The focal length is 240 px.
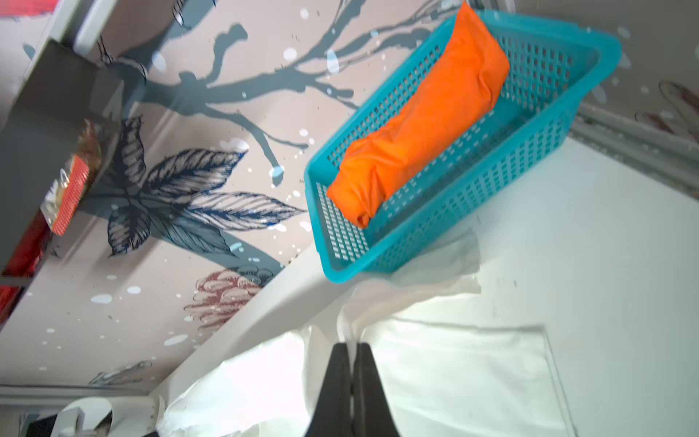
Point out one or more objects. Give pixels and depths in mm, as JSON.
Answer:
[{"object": "orange shorts", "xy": [415, 132], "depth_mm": 364}, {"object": "teal basket", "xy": [548, 124], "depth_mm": 244}]

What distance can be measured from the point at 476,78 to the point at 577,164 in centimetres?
15.9

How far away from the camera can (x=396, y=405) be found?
0.929 ft

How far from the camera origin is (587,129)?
29.0cm

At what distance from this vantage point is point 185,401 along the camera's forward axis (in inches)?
14.55

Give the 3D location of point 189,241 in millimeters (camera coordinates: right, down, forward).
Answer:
(-324, 48, 496)

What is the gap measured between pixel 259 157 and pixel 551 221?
17.15 inches

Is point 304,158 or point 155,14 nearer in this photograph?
point 155,14

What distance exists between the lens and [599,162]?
0.880ft

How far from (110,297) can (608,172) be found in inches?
33.09

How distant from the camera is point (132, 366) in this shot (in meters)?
0.651

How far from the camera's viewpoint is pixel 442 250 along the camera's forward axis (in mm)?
332

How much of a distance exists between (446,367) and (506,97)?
1.186ft

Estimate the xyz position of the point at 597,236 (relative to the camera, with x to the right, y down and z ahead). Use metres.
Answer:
(0.246, 0.018, 0.242)

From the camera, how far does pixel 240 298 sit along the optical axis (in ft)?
2.020

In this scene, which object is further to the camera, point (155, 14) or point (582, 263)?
point (155, 14)

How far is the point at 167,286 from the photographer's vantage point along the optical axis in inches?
21.32
